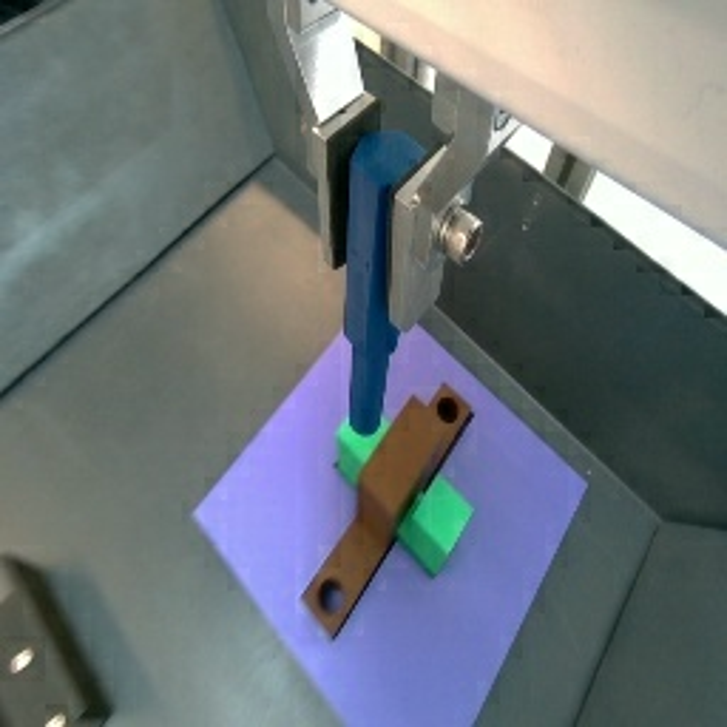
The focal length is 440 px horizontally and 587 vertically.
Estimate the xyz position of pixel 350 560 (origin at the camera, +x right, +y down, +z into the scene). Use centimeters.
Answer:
(-0.4, 11.1, 33.1)

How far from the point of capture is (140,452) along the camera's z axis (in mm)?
428

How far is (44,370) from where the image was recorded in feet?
1.504

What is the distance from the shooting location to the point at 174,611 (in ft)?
1.228

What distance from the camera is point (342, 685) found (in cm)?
30.9

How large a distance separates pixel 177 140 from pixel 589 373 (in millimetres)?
485

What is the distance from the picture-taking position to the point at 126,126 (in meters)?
0.490

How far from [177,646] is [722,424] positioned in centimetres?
45.8

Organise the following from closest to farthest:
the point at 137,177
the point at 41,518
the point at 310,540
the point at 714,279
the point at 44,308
the point at 310,540
the point at 714,279
the point at 41,518
the point at 44,308
the point at 137,177

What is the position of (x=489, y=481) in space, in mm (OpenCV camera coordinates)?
(111, 74, 366)

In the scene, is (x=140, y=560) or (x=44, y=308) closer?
(x=140, y=560)

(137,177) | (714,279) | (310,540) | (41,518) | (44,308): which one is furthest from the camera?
(137,177)

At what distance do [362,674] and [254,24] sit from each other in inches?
20.38

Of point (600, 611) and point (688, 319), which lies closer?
point (688, 319)

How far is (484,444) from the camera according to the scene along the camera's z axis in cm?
37.9

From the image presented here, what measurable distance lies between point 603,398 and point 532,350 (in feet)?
0.233

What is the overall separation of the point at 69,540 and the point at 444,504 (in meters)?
0.334

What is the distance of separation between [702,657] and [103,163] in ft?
2.101

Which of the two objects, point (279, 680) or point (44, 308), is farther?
point (44, 308)

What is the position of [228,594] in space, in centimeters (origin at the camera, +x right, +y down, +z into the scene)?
(-10.9, 15.0, 38.0)

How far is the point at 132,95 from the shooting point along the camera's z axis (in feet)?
1.612

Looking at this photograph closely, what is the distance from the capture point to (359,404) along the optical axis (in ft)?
0.634

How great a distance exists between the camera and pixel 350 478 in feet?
1.160
